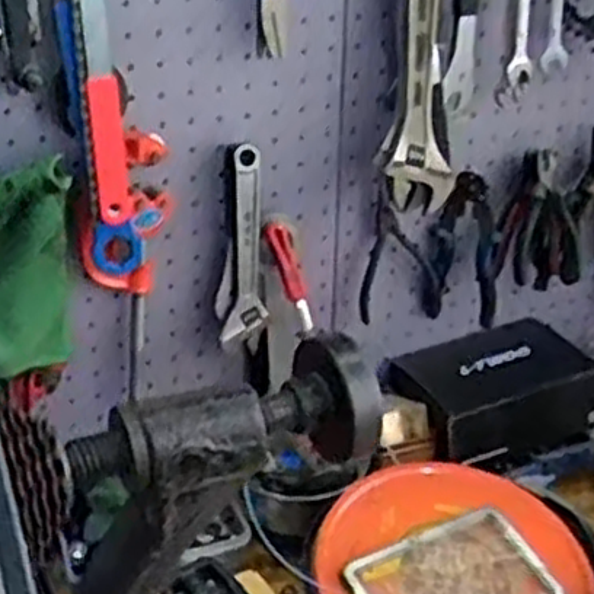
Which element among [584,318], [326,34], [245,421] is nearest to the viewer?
[245,421]

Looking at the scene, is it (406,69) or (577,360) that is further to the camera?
(577,360)

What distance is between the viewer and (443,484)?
103.6cm

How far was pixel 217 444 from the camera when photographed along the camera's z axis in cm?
39.9

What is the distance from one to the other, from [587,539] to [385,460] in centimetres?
22.8

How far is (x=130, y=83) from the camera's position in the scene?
929mm

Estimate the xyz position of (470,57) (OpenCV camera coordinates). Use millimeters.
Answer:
(183, -253, 1040)

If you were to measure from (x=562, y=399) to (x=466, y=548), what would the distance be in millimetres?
288

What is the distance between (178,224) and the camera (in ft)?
3.36

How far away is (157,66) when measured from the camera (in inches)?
36.69

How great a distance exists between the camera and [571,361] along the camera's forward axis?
1223 mm

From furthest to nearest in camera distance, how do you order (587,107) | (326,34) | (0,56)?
(587,107)
(326,34)
(0,56)

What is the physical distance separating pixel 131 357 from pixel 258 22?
0.39 metres

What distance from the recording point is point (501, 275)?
1.22 meters

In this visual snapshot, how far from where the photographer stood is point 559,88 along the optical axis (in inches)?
43.71

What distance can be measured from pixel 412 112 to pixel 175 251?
28.6cm

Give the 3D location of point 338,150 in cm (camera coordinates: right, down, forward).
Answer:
(4.4, -15.7, 104.9)

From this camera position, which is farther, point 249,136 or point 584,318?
point 584,318

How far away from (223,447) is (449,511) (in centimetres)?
67.5

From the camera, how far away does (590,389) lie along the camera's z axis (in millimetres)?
1227

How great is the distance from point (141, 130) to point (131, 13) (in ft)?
0.36

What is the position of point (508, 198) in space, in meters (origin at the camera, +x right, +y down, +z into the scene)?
(0.246, -0.114, 1.147)

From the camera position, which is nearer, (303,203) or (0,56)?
(0,56)
